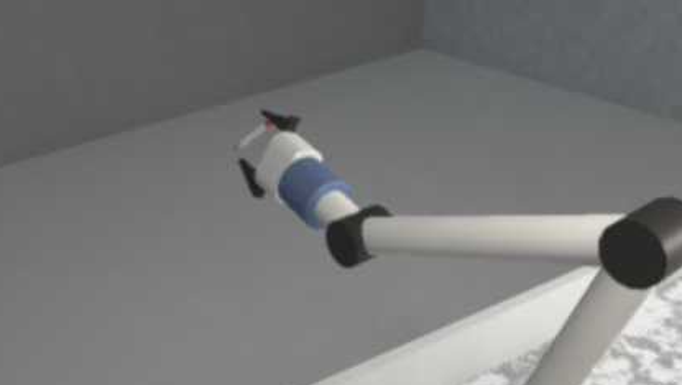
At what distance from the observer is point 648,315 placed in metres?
1.228

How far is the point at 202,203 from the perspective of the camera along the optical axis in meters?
2.866

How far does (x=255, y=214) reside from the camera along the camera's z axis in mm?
2793

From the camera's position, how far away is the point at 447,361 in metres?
1.022

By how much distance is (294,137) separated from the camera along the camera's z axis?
3.275 feet

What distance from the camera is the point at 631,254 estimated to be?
59.2 centimetres

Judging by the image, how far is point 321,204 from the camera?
92.1cm

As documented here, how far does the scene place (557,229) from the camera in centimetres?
66.0
